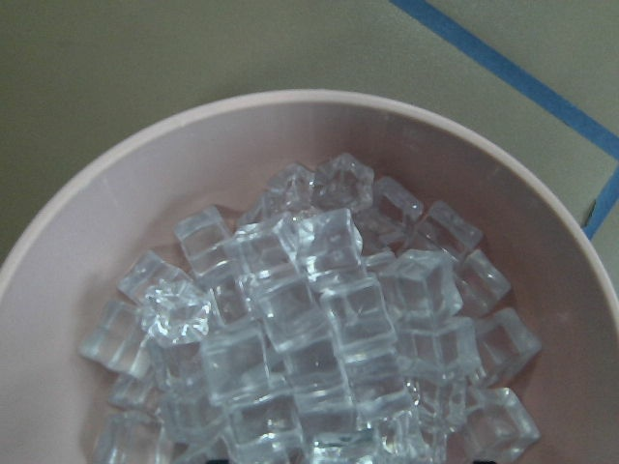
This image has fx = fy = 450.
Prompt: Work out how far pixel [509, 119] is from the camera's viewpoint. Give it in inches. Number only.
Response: 8.9

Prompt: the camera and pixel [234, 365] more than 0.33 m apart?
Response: No

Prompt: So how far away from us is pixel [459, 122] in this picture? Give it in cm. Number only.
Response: 22.4

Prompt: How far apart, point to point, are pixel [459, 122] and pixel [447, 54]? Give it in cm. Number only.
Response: 3.4

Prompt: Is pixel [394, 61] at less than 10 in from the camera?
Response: Yes

